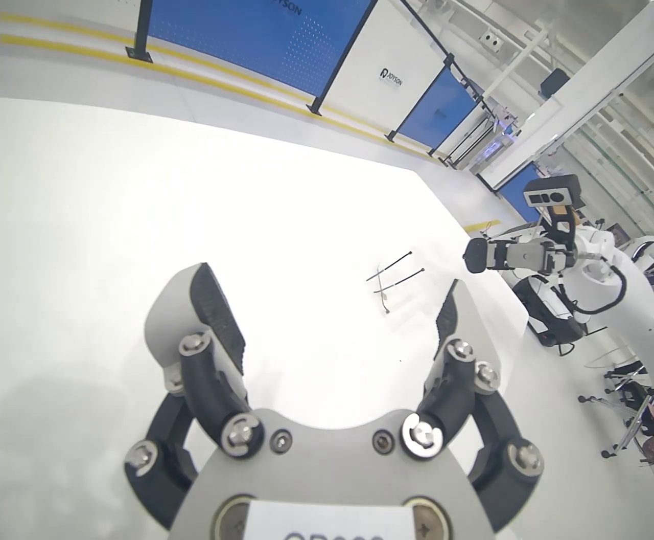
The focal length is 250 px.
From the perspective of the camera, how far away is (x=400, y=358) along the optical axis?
31.9 cm

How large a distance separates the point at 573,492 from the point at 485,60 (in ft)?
20.115

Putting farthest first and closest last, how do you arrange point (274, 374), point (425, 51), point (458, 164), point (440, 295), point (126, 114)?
point (458, 164), point (425, 51), point (440, 295), point (126, 114), point (274, 374)

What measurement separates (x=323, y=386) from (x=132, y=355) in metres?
0.160

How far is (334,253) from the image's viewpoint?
366 millimetres

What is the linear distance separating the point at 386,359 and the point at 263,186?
11.69 inches

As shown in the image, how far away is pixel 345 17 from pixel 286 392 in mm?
2571

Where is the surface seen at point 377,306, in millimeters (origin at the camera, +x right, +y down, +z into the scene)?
(65, 52, 354)

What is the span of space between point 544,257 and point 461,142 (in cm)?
487.2

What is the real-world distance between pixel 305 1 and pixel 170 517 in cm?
244.9

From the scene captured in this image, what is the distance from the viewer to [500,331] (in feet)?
1.732

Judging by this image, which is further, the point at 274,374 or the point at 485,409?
the point at 274,374

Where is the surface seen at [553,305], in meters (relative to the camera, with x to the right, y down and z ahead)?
(2.147, 0.344, 2.275)

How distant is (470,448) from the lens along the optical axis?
29.6cm

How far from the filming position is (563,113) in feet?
11.283

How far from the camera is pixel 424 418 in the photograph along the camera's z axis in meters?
0.061

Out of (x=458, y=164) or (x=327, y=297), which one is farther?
(x=458, y=164)

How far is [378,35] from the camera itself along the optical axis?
2037 millimetres

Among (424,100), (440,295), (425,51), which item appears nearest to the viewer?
(440,295)

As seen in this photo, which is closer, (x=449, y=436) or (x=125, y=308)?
(x=449, y=436)

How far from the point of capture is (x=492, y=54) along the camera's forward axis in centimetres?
405.3

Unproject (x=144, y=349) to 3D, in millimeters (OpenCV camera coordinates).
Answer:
(-138, 58, 172)

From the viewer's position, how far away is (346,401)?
0.789ft
